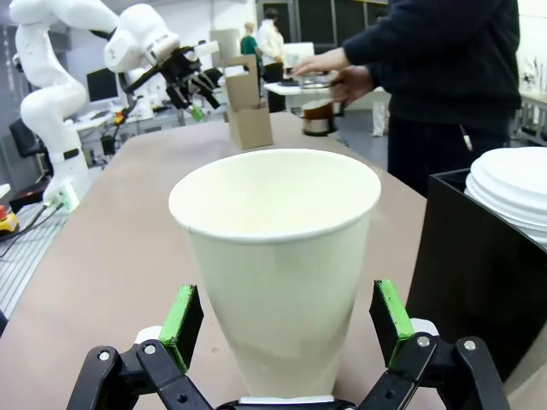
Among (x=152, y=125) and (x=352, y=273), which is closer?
(x=352, y=273)

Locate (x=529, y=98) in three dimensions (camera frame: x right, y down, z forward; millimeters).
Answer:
(3609, -1581, 3108)

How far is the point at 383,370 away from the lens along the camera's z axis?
20.8cm

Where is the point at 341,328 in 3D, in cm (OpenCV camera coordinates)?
(3.0, 5.2, 13.0)

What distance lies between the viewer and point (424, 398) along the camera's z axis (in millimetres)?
178

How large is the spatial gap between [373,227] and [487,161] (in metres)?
0.240

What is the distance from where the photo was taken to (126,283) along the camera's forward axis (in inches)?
12.89

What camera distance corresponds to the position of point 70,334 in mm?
254

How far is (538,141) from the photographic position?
11.406 feet

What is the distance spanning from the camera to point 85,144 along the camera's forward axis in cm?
222.8

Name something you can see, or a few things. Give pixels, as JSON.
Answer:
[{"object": "glass pitcher", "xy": [319, 114]}, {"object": "cup", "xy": [279, 266]}]

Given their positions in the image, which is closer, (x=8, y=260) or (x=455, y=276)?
(x=455, y=276)

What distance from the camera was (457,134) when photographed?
18.82 inches

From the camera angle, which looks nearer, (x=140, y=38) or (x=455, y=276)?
(x=455, y=276)

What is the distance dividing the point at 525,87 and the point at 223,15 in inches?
227.55

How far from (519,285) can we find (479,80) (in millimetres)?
440

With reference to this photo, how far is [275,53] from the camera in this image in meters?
4.068

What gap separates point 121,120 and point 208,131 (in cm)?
154.8
